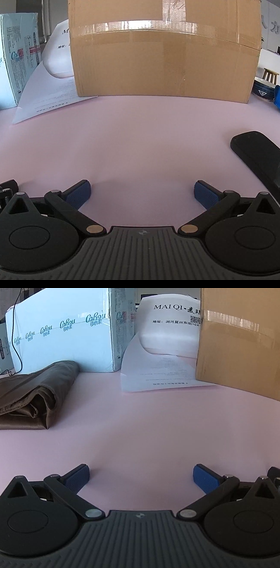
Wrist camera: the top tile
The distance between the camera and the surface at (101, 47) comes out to 27.4 cm.
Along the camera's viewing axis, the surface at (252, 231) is 4.5 cm out.
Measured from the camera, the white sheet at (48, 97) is 34.8 cm away.
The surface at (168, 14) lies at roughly 23.0 cm from the camera.
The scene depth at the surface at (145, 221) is 11.1 cm.
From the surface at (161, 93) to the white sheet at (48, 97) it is 27.8 cm.
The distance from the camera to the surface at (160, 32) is 25.4 cm.
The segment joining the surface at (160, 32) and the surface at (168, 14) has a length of 4.2 cm.
